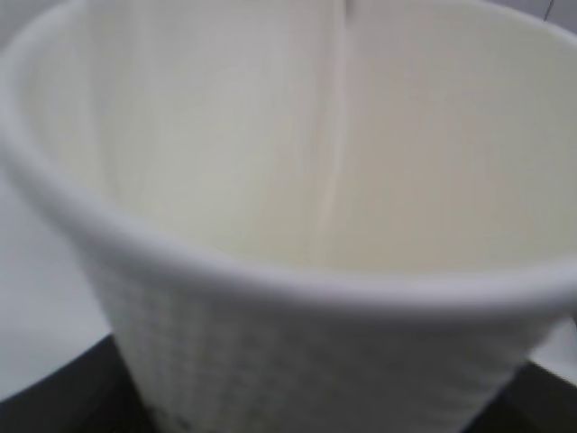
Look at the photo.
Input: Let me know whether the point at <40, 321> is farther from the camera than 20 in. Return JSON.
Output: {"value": false}
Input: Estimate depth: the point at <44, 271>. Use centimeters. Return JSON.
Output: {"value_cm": 25.3}
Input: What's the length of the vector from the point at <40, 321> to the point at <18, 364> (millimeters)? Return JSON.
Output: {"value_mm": 26}
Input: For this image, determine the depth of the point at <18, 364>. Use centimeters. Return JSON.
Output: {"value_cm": 20.5}
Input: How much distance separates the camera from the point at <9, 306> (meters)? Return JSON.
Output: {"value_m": 0.229}
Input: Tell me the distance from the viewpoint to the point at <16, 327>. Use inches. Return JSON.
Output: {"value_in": 8.7}
